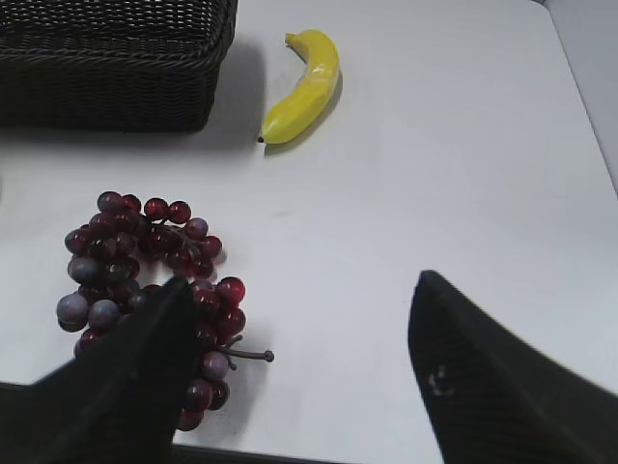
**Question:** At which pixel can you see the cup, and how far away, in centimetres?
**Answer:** No cup in this image.

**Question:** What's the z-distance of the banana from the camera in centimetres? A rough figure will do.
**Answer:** 46 cm.

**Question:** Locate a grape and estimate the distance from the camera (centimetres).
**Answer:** <118, 271>, 32 cm

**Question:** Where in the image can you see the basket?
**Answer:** <111, 63>

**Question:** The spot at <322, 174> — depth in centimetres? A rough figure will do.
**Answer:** 44 cm.

